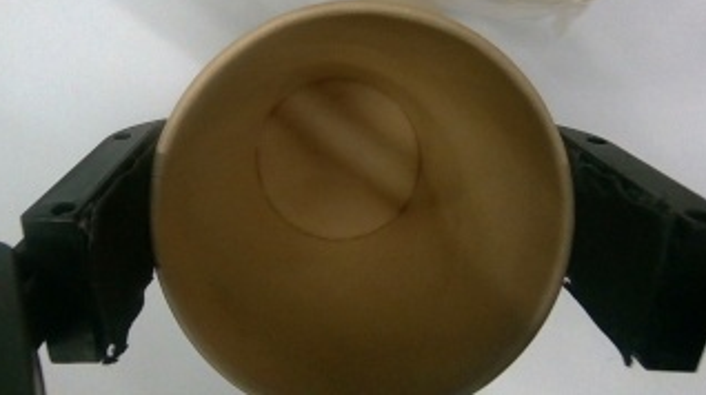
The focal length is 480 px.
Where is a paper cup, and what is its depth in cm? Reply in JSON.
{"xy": [360, 196], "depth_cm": 16.0}
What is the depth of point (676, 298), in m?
0.07
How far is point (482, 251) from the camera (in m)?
0.10
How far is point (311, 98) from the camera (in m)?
0.16
